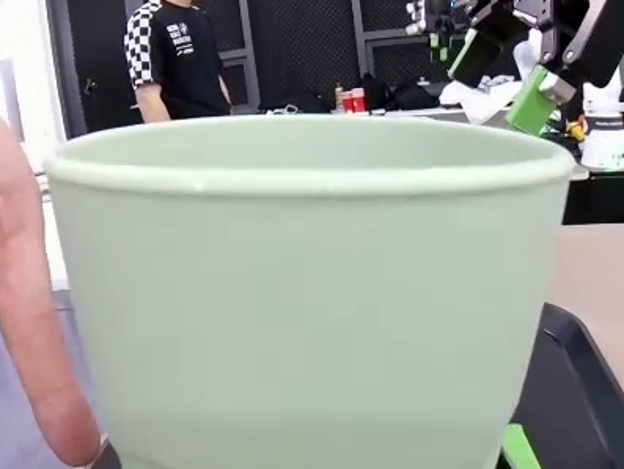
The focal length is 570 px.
<question>How far is the spot at column 337, row 439 from me, looking through this camera? Say it as you would aloud.</question>
<answer>seven centimetres</answer>
<question>What's the straight distance from the spot at column 579, row 288 over to the spot at column 345, row 71? Say it as you would aloud.</question>
<answer>four hundred twenty-four centimetres</answer>
<question>Which one is closer up, the spot at column 607, row 268 or the spot at column 345, row 71?</question>
<answer>the spot at column 607, row 268</answer>
<question>Tell me how far into the scene the spot at column 618, row 150 sits, measured from the camera. Say it as you would aloud.</question>
<answer>one hundred forty-two centimetres</answer>
<question>Is the spot at column 602, row 170 or the spot at column 208, row 51 the nearer one?</question>
<answer>the spot at column 602, row 170</answer>
